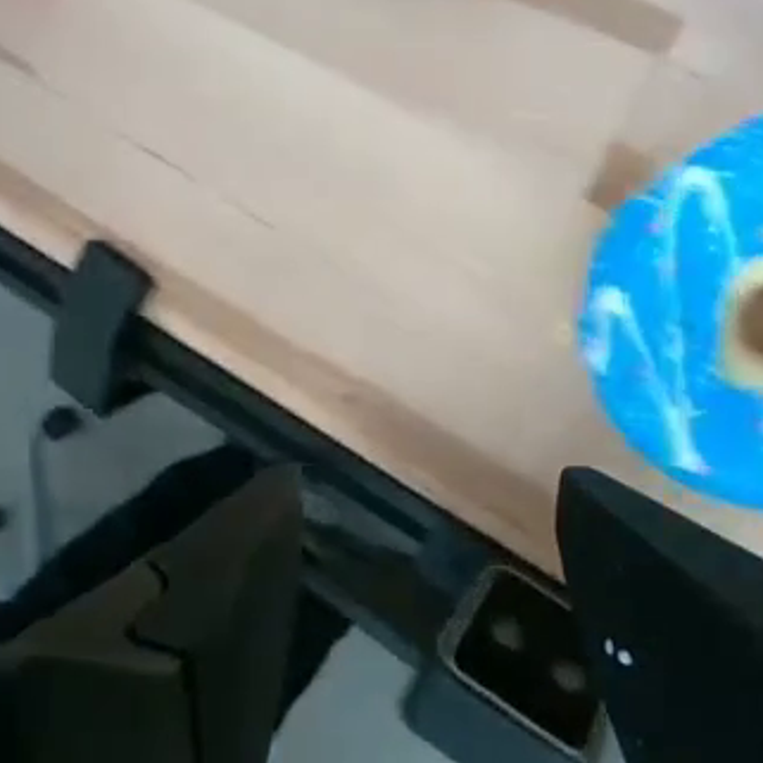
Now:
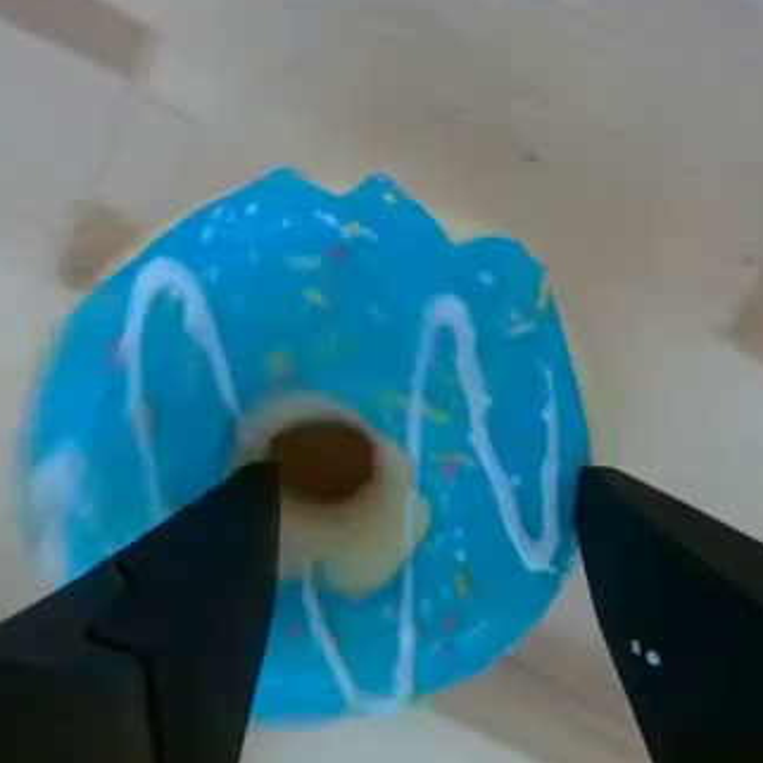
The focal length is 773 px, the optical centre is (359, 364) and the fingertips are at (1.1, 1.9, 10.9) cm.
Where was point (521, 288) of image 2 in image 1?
out of view
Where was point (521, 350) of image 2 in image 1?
out of view
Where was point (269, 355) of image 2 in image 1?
[761, 229]
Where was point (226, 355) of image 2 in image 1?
[734, 228]
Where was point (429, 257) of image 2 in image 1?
out of view
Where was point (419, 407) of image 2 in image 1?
out of view
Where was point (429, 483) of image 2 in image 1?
out of view
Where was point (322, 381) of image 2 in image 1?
out of view
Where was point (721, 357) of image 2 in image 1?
out of view
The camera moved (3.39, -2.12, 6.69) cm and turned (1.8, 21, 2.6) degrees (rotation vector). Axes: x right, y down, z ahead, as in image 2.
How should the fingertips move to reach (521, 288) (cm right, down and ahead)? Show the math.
Same point in image 1: out of view, so can't triangulate
Depth by eye ≈ 10.4 cm
Right of the camera = (x − centre x) × depth / focal length = (521 − 359) × 10.4 / 773 = 2.2 cm
Down from the camera = (y − centre y) × depth / focal length = (288 − 364) × 10.4 / 773 = -1.0 cm
Offset = (right, down, depth) − fingertips = (2.2, -1.0, 10.4) − (1.1, 1.9, 10.9) = (1.1, -2.9, -0.5) cm
Between the fingers? no
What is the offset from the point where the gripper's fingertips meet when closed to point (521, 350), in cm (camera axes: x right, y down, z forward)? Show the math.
Same point in image 1: out of view, so can't triangulate
Depth by eye ≈ 10.5 cm
Right of the camera = (x − centre x) × depth / focal length = (521 − 359) × 10.5 / 773 = 2.2 cm
Down from the camera = (y − centre y) × depth / focal length = (350 − 364) × 10.5 / 773 = -0.2 cm
Offset = (right, down, depth) − fingertips = (2.2, -0.2, 10.5) − (1.1, 1.9, 10.9) = (1.1, -2.1, -0.4) cm
Between the fingers? no
